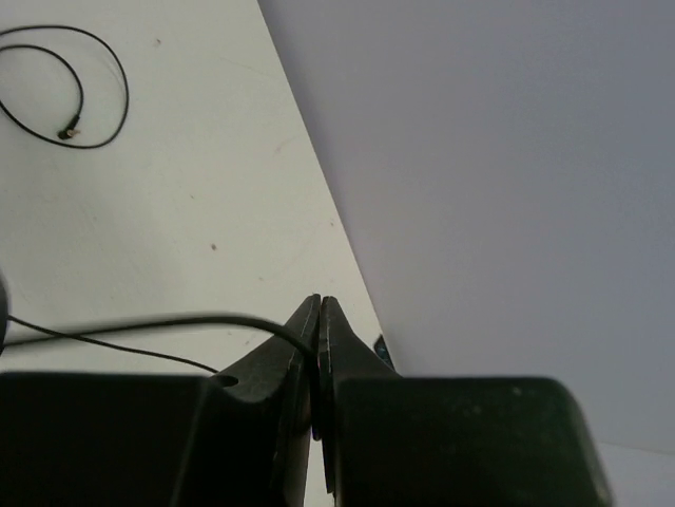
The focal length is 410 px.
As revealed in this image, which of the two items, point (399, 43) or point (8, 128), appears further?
point (399, 43)

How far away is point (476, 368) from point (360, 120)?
1.318ft

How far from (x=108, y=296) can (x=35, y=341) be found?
61 millimetres

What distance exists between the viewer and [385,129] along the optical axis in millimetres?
518

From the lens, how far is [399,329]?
673 mm

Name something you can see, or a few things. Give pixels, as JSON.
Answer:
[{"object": "thin black cord", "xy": [158, 320]}]

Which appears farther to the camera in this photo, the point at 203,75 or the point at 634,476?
the point at 634,476

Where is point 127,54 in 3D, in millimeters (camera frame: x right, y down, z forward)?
(-192, -186, 371)

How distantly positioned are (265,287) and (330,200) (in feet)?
0.574

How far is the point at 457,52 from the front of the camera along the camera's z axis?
17.04 inches

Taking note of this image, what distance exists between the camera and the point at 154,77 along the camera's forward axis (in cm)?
39.0

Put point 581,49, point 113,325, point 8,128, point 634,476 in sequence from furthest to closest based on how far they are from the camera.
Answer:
point 634,476, point 581,49, point 113,325, point 8,128

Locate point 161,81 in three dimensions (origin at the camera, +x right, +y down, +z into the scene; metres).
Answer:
(-0.170, -0.172, 0.396)

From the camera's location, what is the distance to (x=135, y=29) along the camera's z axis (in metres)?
0.379

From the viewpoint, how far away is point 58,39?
0.329 m

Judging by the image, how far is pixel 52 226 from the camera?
1.036 ft

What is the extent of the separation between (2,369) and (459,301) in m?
0.506

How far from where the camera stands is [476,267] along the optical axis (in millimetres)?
546
